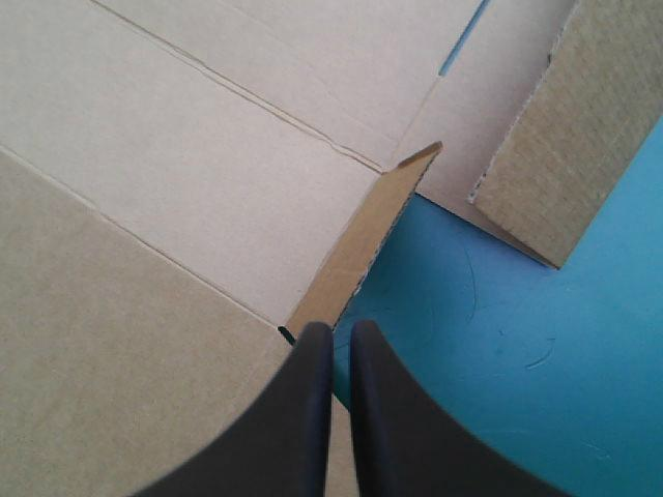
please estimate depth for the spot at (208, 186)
11.6 in
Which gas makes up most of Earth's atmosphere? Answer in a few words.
Nitrogen gas.
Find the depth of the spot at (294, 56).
11.4 in
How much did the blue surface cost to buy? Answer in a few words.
Can't tell from the photo.
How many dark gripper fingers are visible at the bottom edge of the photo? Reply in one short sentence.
There are two dark gripper fingers.
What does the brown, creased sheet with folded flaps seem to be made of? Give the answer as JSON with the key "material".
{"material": "cardboard"}
